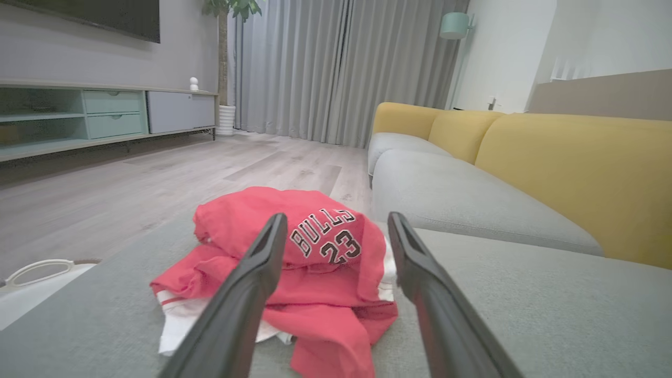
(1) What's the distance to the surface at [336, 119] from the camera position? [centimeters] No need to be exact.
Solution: 362 centimeters
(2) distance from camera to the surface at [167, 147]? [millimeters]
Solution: 2250 millimeters
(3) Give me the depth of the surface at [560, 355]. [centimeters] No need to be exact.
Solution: 23 centimeters
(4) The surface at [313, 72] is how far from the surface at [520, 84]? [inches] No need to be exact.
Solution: 99 inches
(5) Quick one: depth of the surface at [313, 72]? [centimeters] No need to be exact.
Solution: 347 centimeters
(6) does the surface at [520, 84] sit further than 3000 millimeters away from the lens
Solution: nope
